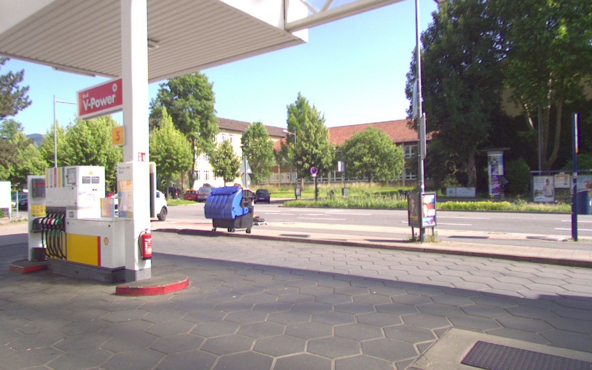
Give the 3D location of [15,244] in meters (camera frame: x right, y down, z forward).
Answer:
(-8.80, 1.81, 12.79)

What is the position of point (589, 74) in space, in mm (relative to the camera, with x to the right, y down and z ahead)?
(23253, -8537, 34814)

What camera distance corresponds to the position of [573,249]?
10.5 meters

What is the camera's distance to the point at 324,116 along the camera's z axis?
3976 cm

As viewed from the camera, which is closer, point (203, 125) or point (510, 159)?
point (510, 159)

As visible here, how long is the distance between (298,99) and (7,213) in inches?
1779

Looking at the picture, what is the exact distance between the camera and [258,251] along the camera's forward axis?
1007cm

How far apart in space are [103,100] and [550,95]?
1434 inches

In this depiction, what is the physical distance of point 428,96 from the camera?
37.6 m

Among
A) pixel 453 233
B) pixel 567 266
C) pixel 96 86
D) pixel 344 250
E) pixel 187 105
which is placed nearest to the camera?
pixel 96 86

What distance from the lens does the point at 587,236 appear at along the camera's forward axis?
538 inches

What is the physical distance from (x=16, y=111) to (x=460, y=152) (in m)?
36.0

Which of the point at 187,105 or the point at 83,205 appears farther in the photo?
the point at 187,105

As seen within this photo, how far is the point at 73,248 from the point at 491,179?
37.6m

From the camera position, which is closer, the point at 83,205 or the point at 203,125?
the point at 83,205

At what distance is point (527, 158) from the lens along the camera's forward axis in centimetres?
4330

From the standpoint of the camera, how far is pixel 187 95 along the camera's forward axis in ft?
235

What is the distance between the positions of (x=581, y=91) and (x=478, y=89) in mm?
7493

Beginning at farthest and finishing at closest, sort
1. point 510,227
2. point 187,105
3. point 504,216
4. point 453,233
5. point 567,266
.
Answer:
point 187,105 → point 504,216 → point 510,227 → point 453,233 → point 567,266

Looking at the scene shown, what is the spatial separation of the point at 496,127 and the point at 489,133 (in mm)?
853

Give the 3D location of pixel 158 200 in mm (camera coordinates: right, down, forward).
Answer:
(-2175, 243, 6581)

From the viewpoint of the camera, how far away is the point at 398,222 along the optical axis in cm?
2081

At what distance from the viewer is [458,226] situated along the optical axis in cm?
1837
